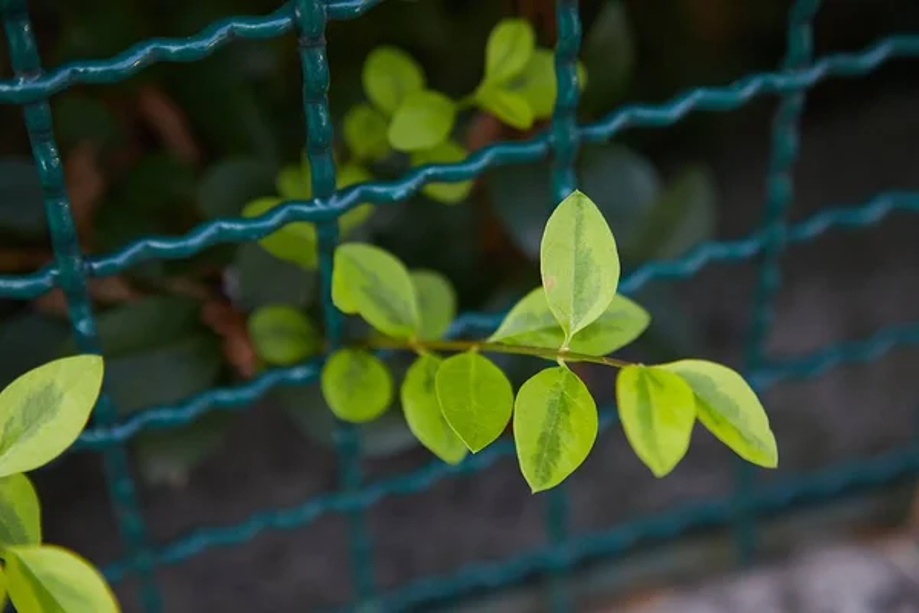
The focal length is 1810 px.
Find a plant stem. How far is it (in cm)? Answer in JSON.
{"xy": [492, 350], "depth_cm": 46.0}
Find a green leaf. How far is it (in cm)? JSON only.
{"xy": [578, 264], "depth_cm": 42.8}
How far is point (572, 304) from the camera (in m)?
0.427
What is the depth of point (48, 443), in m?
0.422
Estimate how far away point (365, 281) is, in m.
0.479
